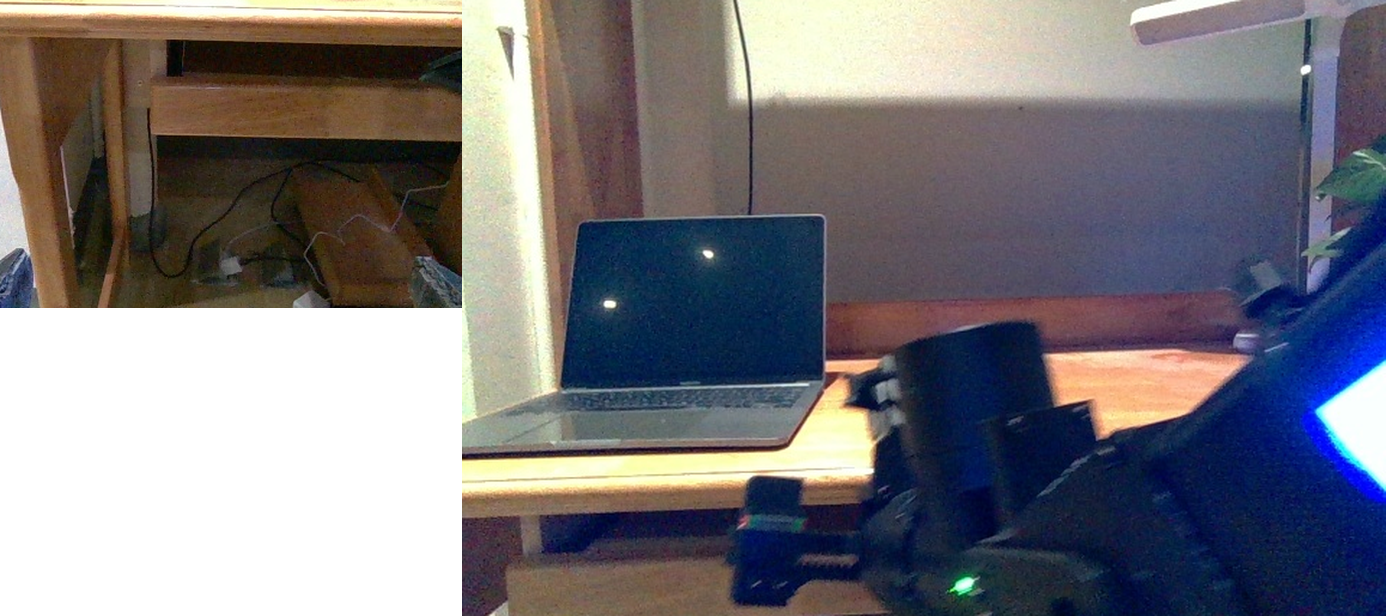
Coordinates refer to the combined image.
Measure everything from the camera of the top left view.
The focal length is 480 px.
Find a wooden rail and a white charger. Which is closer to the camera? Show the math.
Wooden rail: pixel (310, 108), depth ≈ 38.6 cm
White charger: pixel (312, 303), depth ≈ 104.4 cm
Comparison: 38.6 < 104.4
Closer: wooden rail
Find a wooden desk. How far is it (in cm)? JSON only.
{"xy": [274, 10], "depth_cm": 35.9}
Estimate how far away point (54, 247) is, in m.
0.511
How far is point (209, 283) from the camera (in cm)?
111.8
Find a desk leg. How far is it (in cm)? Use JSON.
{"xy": [41, 214], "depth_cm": 48.5}
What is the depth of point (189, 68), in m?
0.400
